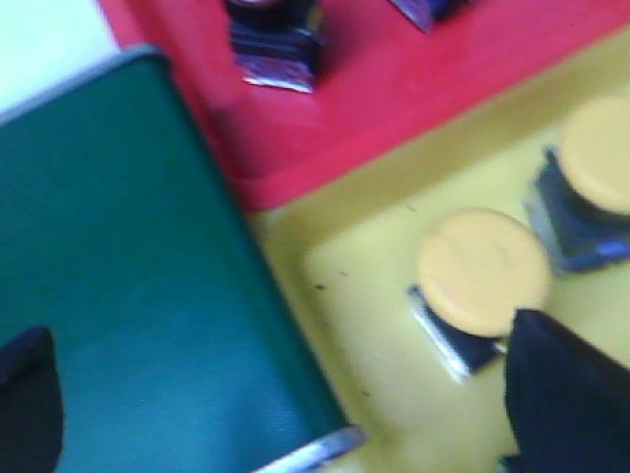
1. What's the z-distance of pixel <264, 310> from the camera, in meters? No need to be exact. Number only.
0.22
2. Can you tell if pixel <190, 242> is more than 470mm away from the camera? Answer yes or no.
no
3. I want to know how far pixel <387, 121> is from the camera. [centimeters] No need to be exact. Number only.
27
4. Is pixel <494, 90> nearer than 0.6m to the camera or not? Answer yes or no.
yes
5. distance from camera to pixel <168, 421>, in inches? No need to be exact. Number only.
8
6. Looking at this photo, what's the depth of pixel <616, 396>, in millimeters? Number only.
88
